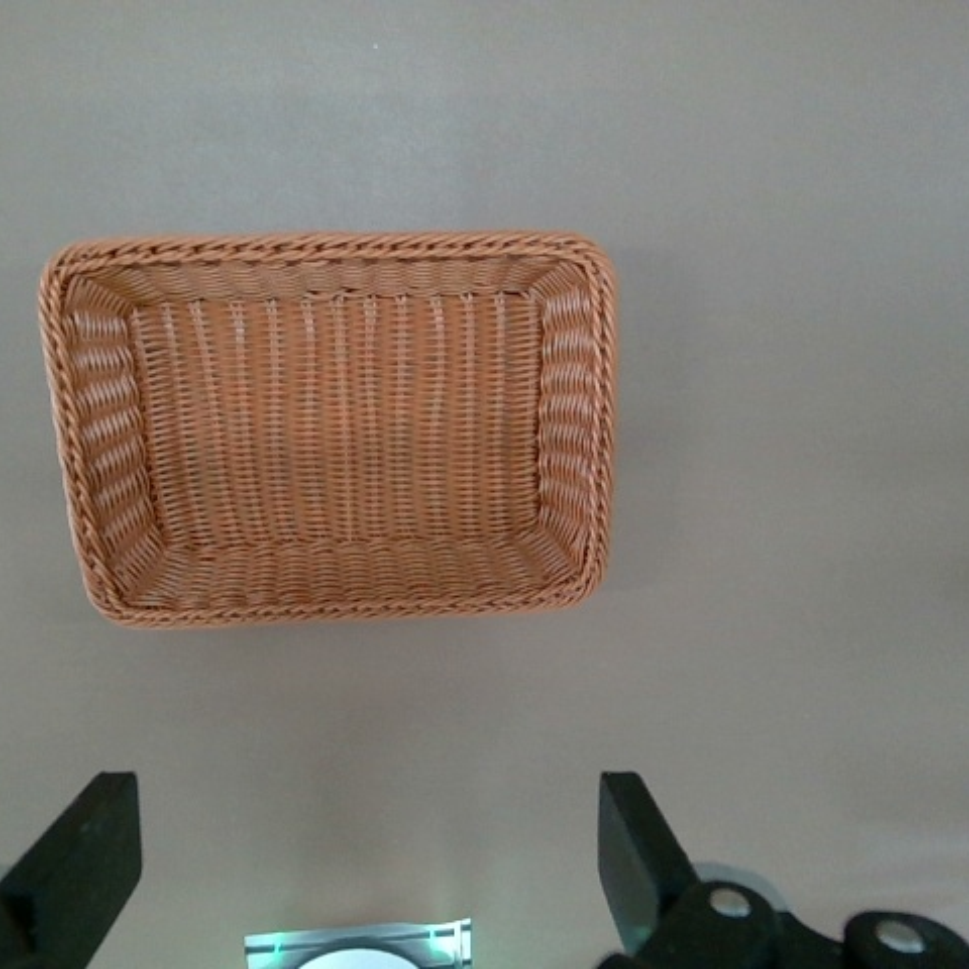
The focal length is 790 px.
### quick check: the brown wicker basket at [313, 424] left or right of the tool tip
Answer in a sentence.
In the photo, the brown wicker basket at [313, 424] is found to the left of the gripper.

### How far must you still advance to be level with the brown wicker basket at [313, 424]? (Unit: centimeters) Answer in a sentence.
The forward offset of the brown wicker basket at [313, 424] from the gripper's fingertips along the gripper's pointing direction is 38.3 cm.

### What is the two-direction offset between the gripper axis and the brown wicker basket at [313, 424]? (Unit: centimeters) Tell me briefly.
It's 6.4 cm to the left and 7.6 cm up.

